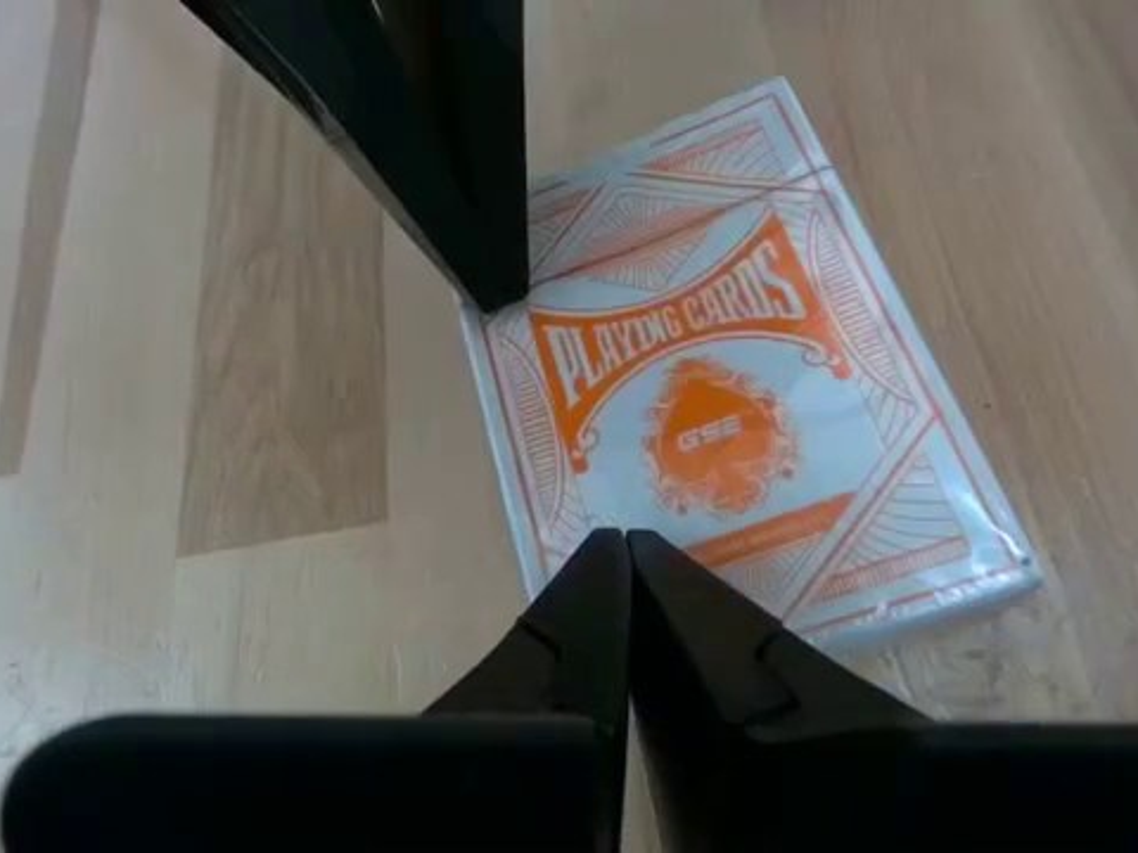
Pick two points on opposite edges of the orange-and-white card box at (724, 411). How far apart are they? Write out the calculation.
True span: about 6.7 cm
Endpoints: (507, 509), (914, 327)
Span in pixels = sqrt((914 - 507)^2 + (509 - 327)^2) = 446 px
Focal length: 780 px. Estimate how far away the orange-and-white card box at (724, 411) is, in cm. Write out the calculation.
Distance from the camera = focal length * true span / span in pixels = 780 * 6.7 / 446 = 11.7 cm
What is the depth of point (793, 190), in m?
0.126
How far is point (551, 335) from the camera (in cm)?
12.9
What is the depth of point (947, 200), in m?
0.124
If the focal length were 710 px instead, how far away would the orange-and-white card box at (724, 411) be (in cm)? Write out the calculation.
Distance from the camera = focal length * true span / span in pixels = 710 * 6.7 / 446 = 10.7 cm
